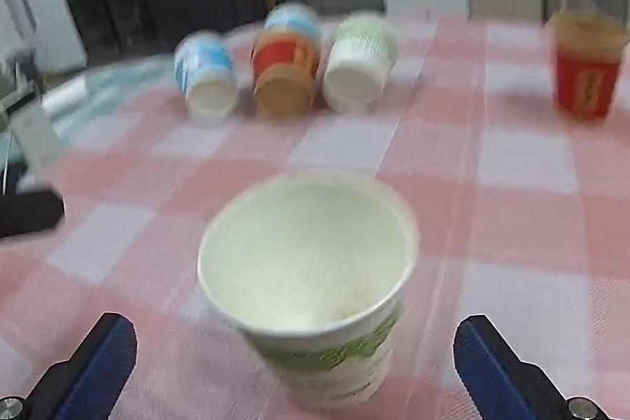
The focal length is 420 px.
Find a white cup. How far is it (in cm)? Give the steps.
Pixel: (362, 60)
Opposite edges: (328, 55), (391, 71)
Size in the image = √((391 − 328)² + (71 − 55)²) = 65 px
Real size ≈ 5.9 cm
Depth = focal length × real size ÷ size in the image = 420 × 5.9 ÷ 65 = 38.1 cm
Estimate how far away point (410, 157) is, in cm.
31.1
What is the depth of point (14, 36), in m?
2.550
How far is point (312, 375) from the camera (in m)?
0.140
